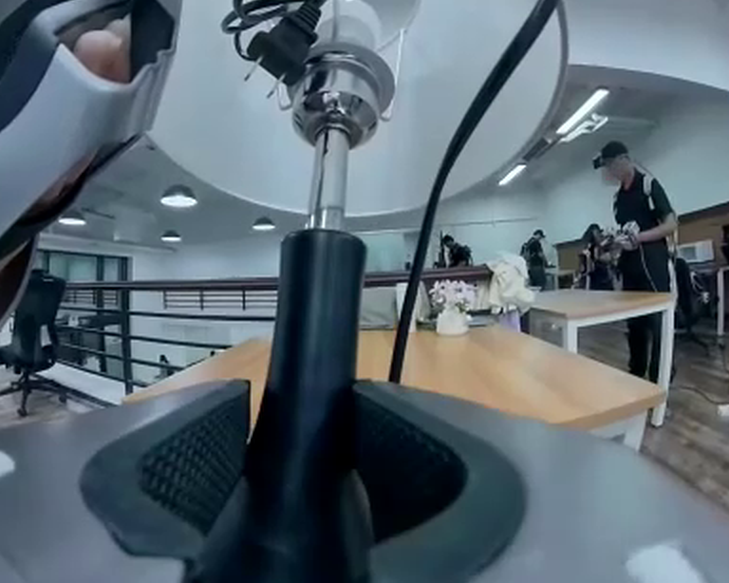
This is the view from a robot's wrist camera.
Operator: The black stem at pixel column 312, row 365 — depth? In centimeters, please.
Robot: About 10.3 centimeters.
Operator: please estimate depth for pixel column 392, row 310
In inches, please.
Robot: About 46.6 inches from the camera.
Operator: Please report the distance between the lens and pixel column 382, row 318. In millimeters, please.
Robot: Roughly 1189 millimeters from the viewpoint.
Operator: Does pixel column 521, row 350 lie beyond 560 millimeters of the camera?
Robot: yes
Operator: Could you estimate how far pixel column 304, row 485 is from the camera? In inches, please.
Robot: 3.8 inches or so.
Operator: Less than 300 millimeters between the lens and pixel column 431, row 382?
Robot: no
